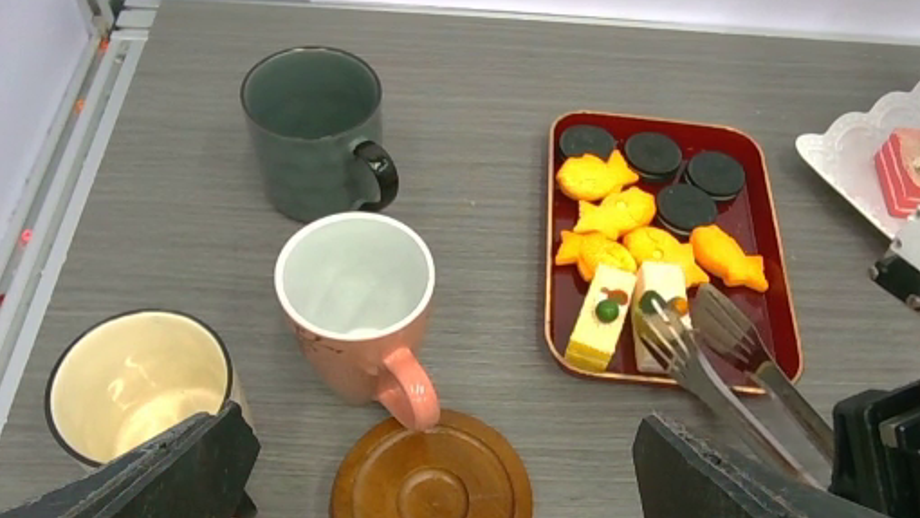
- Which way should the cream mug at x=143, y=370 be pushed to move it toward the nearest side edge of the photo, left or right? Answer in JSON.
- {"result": "left"}
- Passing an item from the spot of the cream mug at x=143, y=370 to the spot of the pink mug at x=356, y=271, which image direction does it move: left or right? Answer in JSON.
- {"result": "right"}
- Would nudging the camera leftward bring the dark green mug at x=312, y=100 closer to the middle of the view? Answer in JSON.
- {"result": "yes"}
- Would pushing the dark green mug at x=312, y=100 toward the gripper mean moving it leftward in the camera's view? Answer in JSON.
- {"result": "no"}
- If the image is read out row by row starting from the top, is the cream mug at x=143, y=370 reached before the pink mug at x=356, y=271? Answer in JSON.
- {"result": "no"}
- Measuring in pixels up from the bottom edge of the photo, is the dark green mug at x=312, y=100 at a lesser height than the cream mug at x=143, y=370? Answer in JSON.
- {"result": "no"}
